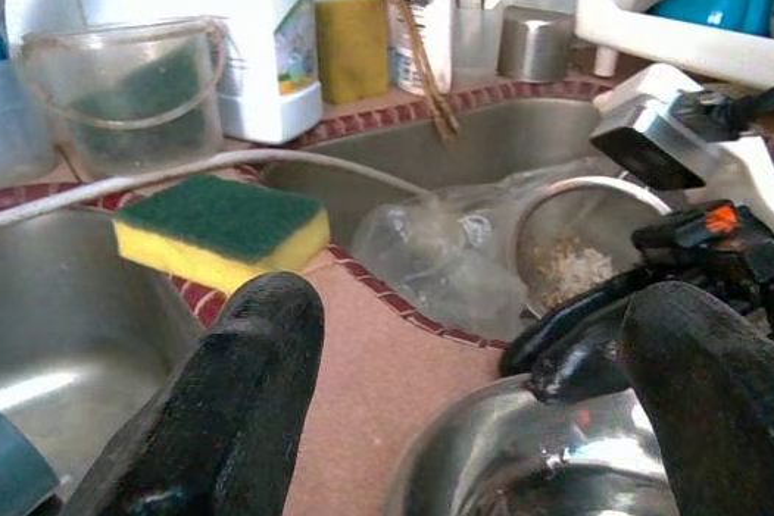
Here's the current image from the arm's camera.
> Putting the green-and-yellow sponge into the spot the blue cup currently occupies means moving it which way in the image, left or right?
Left.
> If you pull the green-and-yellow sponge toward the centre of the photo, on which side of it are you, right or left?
Right.
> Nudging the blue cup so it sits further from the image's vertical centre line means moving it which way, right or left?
Left.
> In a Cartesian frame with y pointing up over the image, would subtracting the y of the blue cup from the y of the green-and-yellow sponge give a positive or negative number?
Positive.
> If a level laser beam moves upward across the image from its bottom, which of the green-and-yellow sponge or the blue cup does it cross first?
The blue cup.
